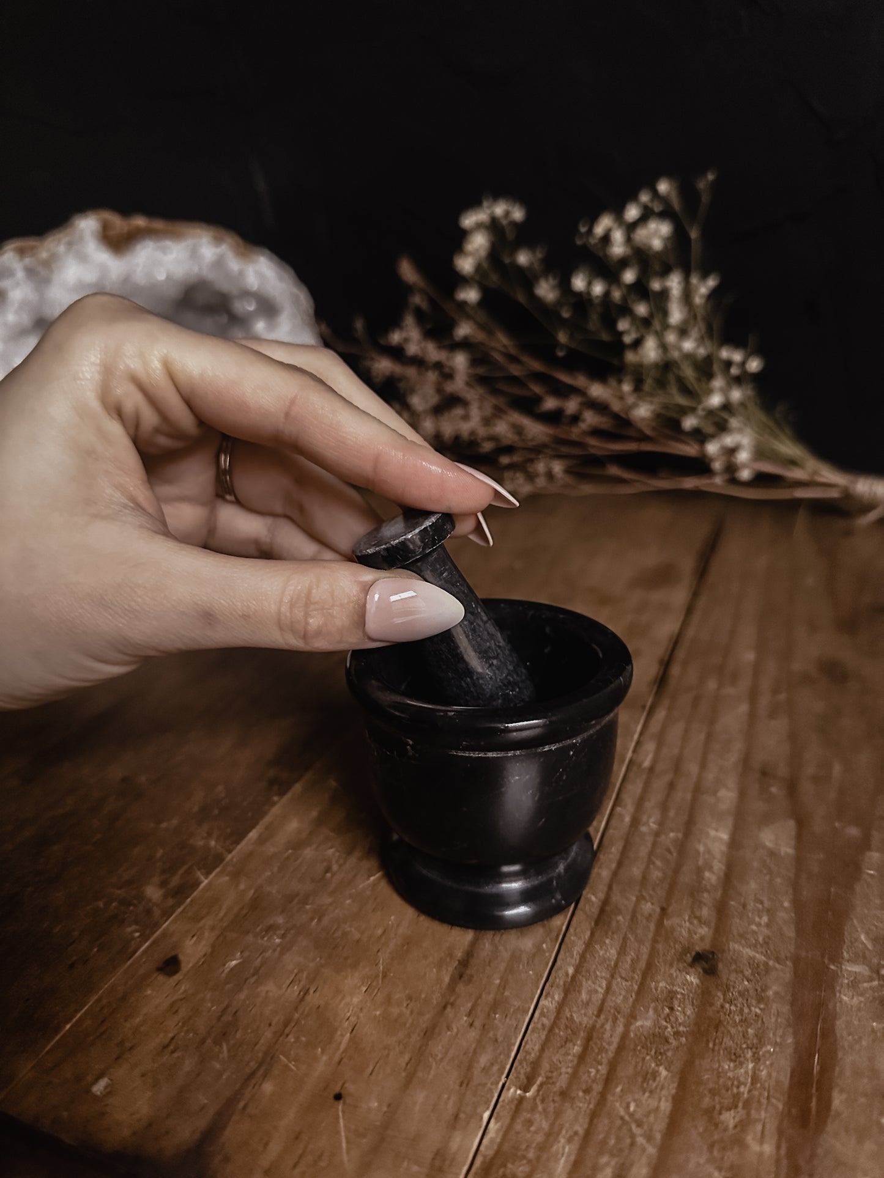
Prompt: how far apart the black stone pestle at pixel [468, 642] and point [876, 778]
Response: About 12.0cm.

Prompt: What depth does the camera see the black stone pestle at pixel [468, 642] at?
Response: About 28.1cm.

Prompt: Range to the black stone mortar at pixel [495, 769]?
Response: About 26.0cm.

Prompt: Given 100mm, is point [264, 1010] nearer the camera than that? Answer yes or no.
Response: No.

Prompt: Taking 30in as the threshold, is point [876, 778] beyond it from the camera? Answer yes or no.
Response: No.

